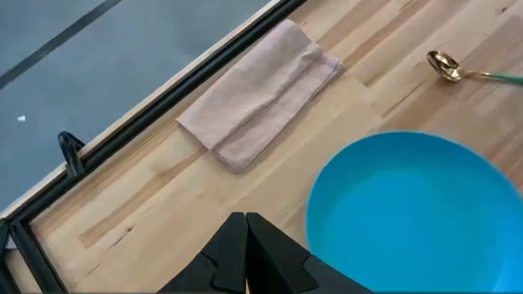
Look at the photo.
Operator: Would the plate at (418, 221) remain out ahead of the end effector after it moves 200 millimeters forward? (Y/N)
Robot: Y
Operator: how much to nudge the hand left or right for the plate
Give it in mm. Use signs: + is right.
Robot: 243
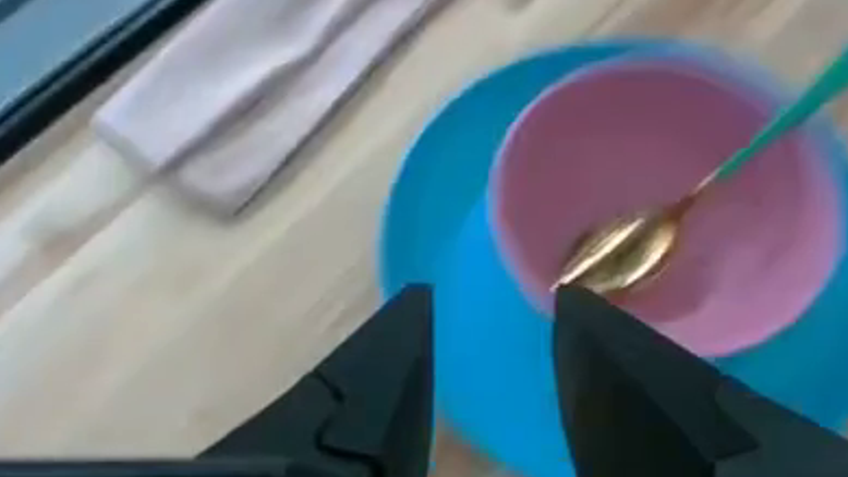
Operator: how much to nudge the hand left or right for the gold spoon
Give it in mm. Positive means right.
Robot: 78
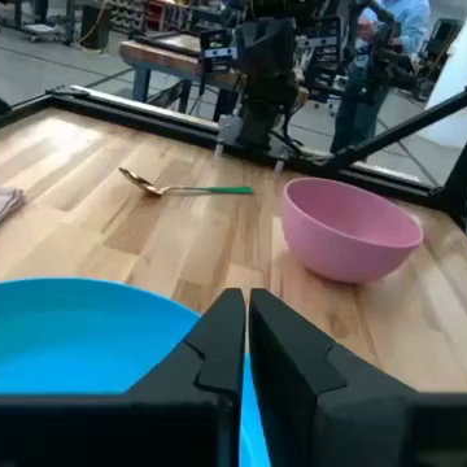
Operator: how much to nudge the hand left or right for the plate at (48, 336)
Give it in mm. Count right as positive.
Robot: -126
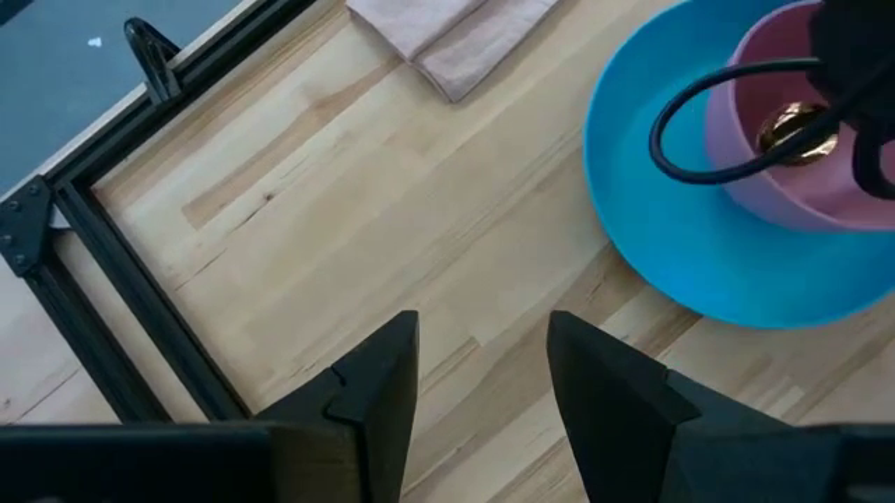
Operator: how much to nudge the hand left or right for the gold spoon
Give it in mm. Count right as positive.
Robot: 233
